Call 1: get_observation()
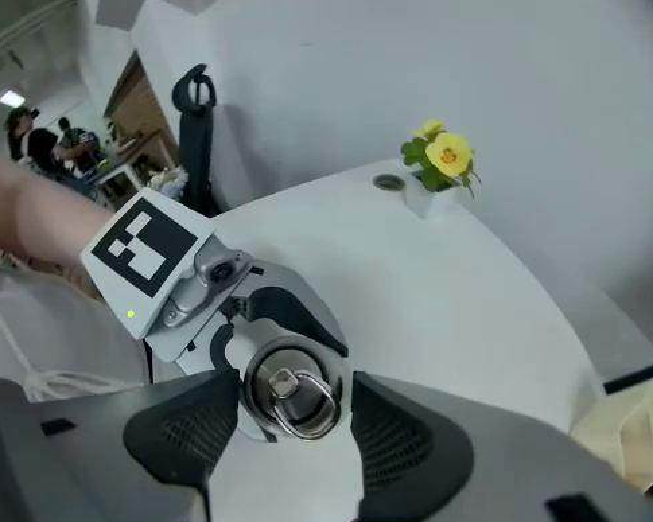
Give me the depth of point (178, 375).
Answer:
203mm
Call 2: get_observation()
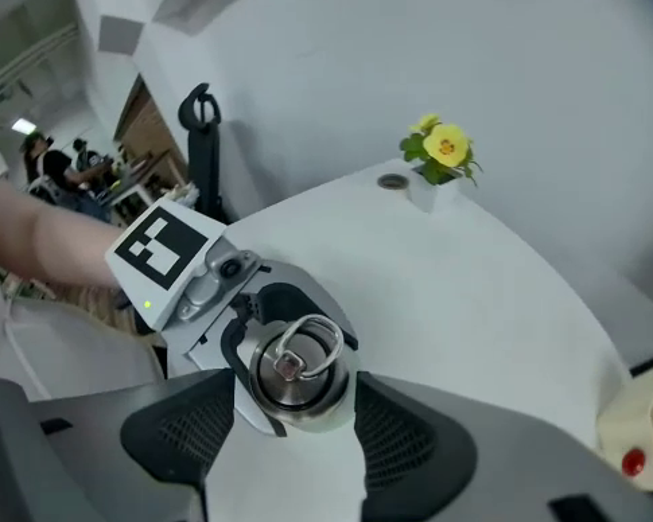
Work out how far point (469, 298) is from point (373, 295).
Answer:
129mm
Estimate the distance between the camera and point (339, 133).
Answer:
652mm
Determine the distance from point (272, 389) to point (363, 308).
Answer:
185mm
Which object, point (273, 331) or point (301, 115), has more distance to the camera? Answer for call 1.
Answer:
point (301, 115)
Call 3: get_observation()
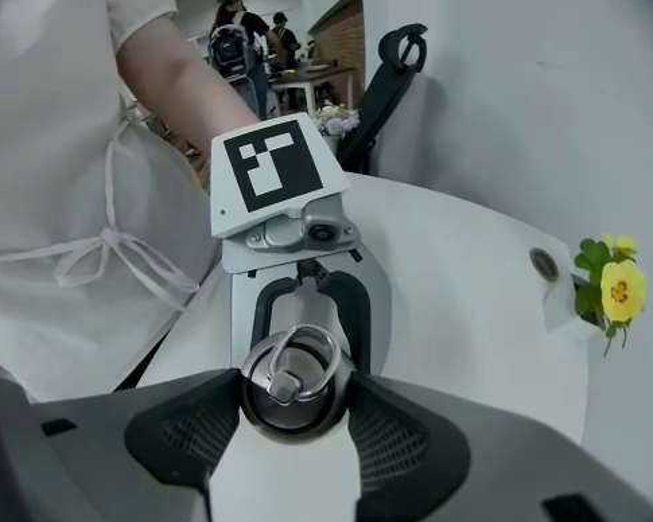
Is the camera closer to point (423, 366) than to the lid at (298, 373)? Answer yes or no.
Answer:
no
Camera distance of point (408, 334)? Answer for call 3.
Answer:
223mm
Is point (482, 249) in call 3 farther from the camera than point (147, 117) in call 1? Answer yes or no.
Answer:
no
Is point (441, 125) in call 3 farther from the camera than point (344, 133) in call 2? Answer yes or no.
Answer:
yes
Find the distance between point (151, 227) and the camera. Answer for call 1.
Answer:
103mm
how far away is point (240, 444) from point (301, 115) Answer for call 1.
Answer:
900mm
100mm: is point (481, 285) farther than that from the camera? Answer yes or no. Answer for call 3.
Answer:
yes
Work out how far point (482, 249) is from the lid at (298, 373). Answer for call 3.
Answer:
338mm
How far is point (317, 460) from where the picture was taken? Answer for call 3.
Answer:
148mm
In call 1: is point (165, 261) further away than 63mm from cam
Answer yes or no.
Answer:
yes
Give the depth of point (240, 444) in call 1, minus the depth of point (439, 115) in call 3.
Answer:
-593mm
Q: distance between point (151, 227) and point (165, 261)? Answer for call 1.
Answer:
26mm
